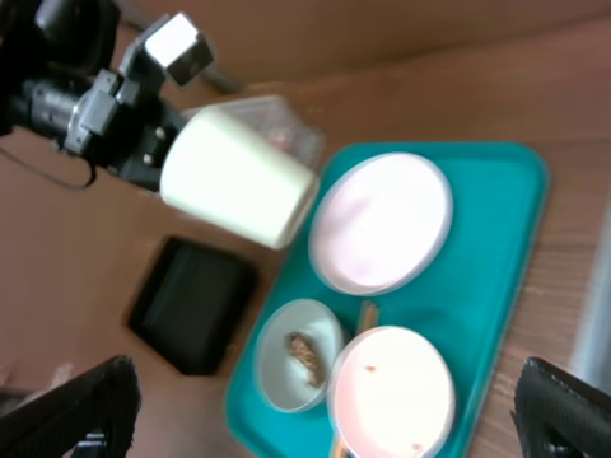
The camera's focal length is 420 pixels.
From the fingertips, the distance to the teal tray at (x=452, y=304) comes to 345 mm.
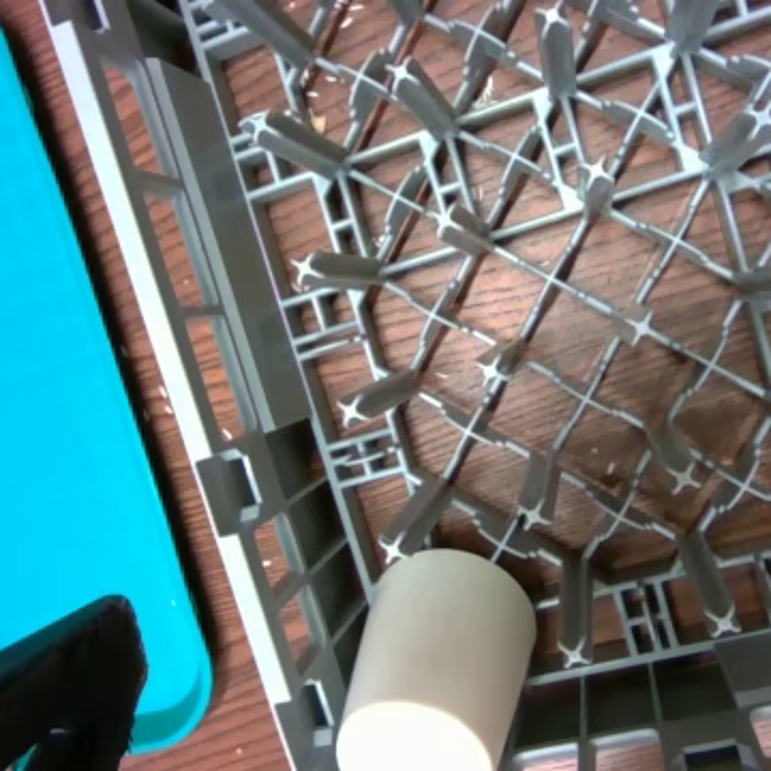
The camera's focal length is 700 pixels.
From the fingertips, the distance to the teal tray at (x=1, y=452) comes to 381 mm.
